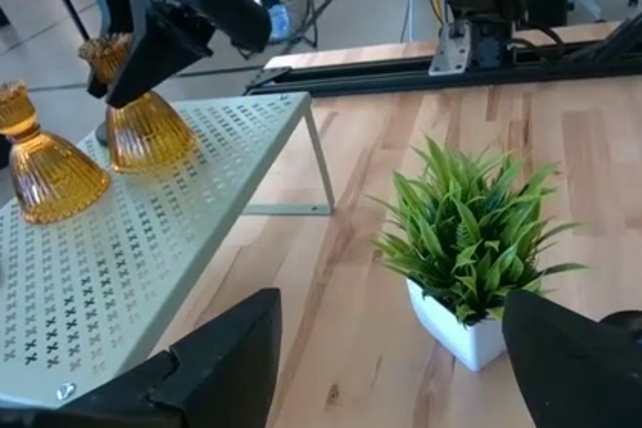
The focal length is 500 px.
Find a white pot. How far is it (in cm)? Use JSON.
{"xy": [476, 341], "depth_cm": 31.7}
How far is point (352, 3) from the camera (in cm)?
382.9
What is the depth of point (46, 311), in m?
0.29
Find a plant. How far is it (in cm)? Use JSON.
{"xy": [465, 217], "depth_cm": 27.5}
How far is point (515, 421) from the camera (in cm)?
32.3
